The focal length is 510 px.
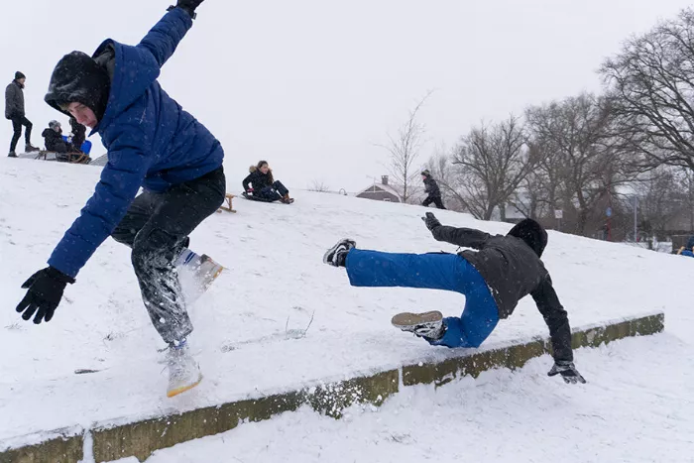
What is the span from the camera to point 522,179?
143ft

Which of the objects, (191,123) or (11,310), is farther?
(11,310)

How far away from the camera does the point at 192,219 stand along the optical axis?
2867 millimetres

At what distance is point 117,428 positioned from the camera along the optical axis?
225 cm

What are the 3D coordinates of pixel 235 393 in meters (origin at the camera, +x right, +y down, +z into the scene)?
(-0.58, 0.85, 2.64)

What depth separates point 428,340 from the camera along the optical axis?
3615 mm

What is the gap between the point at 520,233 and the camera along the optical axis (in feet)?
13.2

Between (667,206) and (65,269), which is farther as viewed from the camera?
(667,206)

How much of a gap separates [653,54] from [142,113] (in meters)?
35.1

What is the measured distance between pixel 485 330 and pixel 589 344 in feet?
6.19

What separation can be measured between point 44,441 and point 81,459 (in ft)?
0.59

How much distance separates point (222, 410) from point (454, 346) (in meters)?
1.79

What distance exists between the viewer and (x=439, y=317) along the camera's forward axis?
3.45 m

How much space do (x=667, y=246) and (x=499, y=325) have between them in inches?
1538

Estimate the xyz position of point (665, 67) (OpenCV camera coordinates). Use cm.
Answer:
(1892, -971, 2998)

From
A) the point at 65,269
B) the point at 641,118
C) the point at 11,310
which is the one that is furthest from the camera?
the point at 641,118

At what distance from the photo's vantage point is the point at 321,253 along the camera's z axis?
917 cm

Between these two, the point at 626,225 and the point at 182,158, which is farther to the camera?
the point at 626,225

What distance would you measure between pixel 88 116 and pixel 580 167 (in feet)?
153

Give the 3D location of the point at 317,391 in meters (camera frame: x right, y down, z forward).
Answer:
(-0.17, 0.91, 2.88)

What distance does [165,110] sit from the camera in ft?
8.71

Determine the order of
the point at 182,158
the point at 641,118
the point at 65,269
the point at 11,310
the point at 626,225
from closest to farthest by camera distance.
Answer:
1. the point at 65,269
2. the point at 182,158
3. the point at 11,310
4. the point at 641,118
5. the point at 626,225

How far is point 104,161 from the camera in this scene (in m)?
14.8
